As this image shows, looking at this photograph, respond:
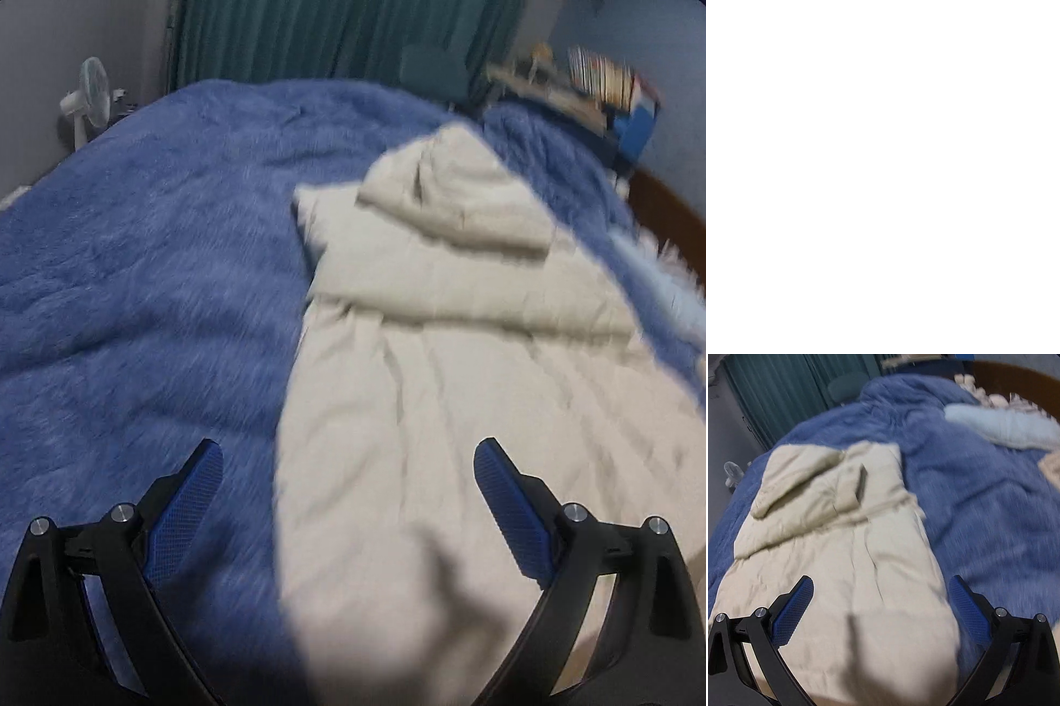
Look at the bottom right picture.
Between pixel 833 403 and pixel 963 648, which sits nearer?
pixel 963 648

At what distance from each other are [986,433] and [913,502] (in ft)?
1.264

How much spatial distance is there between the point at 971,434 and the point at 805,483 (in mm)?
456

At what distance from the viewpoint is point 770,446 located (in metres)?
1.932

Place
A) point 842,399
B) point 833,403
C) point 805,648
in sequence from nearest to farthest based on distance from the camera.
point 805,648 → point 842,399 → point 833,403

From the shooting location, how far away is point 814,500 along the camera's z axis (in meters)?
0.308

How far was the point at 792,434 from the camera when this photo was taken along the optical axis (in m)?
0.778

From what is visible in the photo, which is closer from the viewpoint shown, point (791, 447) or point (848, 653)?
point (848, 653)

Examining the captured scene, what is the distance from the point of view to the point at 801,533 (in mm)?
316

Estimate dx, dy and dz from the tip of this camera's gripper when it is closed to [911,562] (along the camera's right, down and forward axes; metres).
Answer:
(0.031, -0.001, 0.054)

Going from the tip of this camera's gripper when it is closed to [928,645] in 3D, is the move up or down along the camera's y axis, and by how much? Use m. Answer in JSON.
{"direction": "down", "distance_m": 0.070}

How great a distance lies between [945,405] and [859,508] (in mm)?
647

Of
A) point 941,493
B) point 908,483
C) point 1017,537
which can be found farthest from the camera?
point 908,483

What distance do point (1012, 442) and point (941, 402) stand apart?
38.5cm

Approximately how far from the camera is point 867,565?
0.208 meters

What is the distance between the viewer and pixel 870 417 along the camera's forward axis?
0.674 metres

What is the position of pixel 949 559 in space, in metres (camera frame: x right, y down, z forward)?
(0.088, 0.038, 0.209)

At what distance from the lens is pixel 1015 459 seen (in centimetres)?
32.7

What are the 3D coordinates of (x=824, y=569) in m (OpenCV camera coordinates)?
(-0.087, 0.058, 0.230)

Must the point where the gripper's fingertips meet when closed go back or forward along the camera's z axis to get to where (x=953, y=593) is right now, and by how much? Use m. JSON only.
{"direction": "back", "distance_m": 0.026}

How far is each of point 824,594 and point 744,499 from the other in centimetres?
72.7

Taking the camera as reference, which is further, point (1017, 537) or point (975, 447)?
point (975, 447)

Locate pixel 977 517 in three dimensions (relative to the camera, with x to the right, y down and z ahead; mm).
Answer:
(142, -19, 226)

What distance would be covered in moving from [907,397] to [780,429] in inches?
87.65

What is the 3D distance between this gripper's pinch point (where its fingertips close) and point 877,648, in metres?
0.078

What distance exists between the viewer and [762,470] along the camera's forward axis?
29.61 inches

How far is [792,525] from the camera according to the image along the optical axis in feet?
1.013
